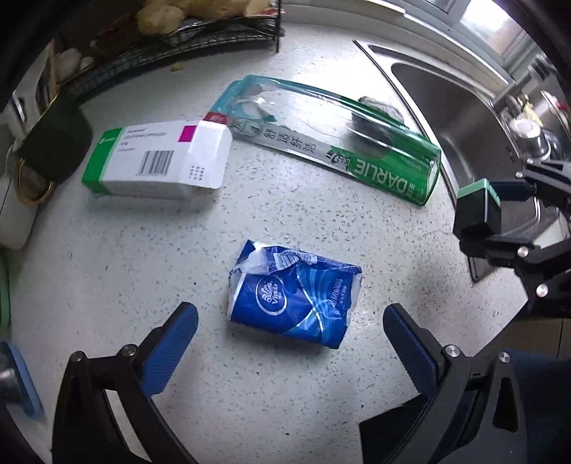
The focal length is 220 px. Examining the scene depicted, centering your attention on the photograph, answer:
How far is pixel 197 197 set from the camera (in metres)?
0.163

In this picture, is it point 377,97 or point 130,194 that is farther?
point 377,97

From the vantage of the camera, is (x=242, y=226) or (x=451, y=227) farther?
(x=451, y=227)

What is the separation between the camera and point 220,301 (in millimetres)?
147

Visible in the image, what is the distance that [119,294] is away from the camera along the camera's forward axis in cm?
13.7

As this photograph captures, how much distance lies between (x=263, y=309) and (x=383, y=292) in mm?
98

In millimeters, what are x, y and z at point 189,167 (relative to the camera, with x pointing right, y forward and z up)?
(-74, 144, 54)

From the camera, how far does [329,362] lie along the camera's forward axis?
14.4 centimetres

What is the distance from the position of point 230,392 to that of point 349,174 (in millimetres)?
205

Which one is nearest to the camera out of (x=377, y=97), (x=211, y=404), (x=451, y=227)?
(x=211, y=404)

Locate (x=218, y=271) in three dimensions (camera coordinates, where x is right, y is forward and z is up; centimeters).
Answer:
(-5.1, 15.2, -2.3)

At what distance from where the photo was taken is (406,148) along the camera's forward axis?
0.167 m

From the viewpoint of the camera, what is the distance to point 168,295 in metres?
0.143

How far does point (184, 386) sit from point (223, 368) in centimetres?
4.0

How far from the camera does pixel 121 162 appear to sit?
13.5cm

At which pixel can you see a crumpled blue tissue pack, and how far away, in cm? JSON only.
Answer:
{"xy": [293, 296], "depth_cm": 13.3}

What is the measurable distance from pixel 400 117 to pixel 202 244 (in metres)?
0.228

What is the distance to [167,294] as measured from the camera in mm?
143
